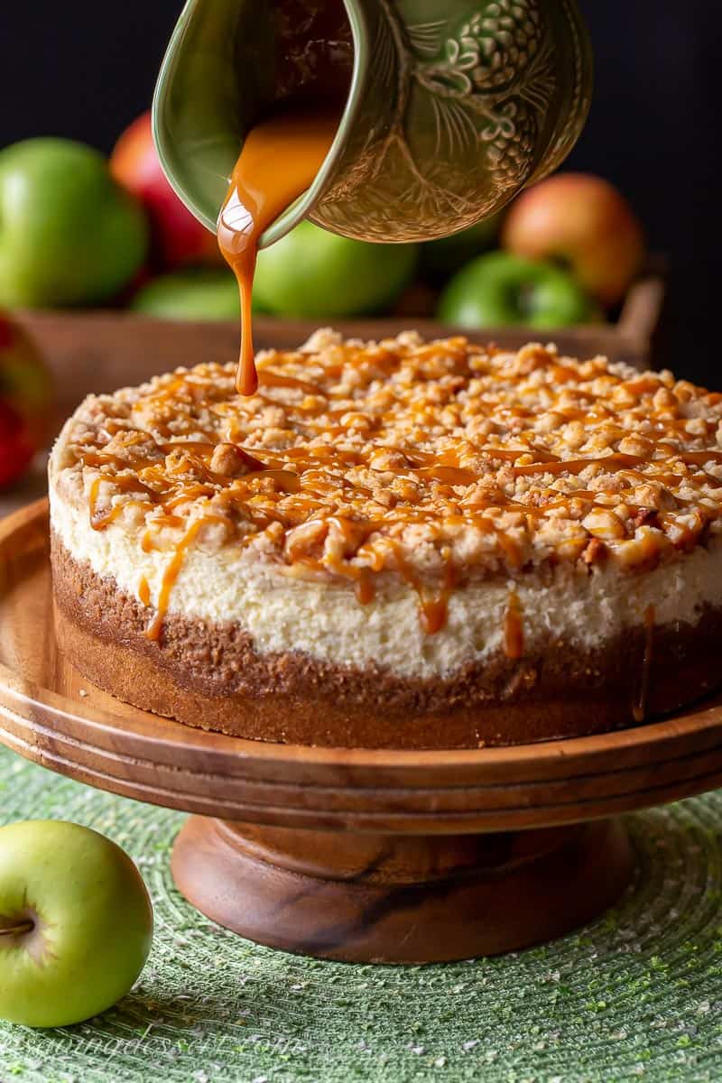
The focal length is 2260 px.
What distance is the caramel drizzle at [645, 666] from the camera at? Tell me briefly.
I'd say 65.0 cm.
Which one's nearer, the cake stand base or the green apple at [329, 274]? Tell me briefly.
The cake stand base, I think.
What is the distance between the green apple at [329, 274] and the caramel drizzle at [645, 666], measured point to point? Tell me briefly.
Just about 45.0 cm.
